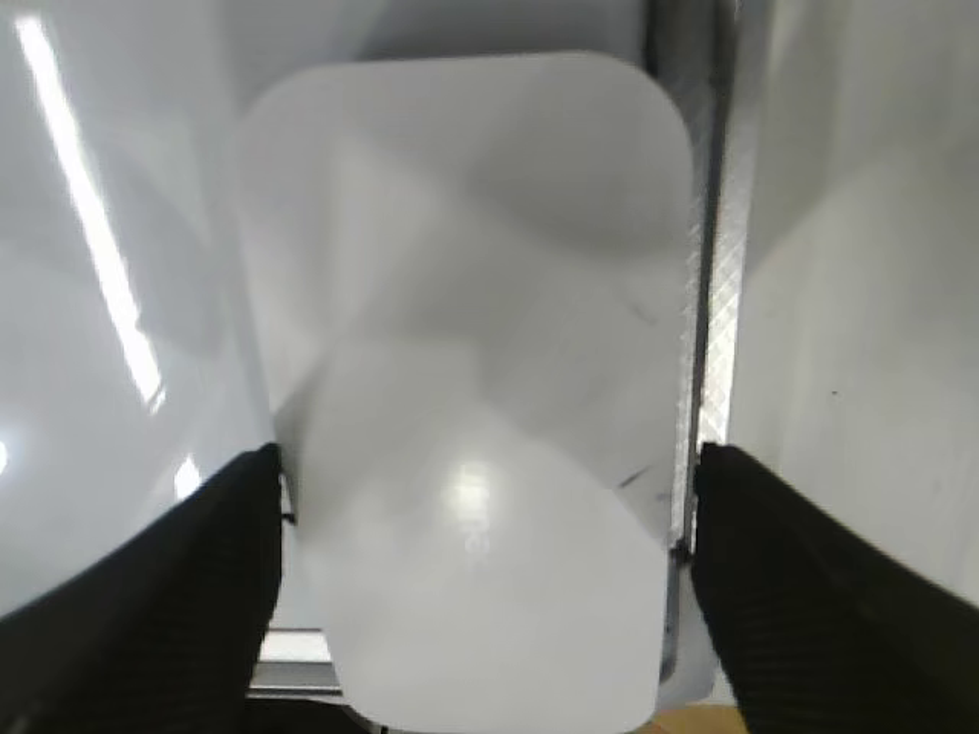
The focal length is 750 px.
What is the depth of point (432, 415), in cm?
11.3
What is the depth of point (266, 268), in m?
0.105
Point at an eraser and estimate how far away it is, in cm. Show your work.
Location: (473, 350)
Edge pixels: (274, 393), (681, 393)
Apparent size = 681 - 274 = 407 px
True size ~ 6.1 cm
Distance from the camera = focal length * true size / apparent size = 750 * 6.1 / 407 = 11.2 cm
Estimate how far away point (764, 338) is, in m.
0.146
